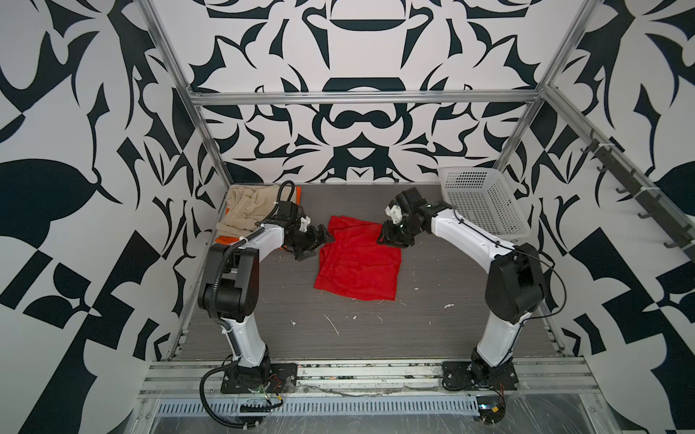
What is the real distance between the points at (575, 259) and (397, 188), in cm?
69.0
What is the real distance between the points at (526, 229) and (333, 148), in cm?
78.8
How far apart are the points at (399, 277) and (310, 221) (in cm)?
36.6
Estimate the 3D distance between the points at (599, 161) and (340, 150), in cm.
82.7
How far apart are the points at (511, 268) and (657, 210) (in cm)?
36.7
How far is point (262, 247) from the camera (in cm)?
60.8
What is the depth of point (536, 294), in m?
0.51
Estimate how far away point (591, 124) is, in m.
0.76
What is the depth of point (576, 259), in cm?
81.3
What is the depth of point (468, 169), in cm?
118.3
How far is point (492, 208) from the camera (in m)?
1.15
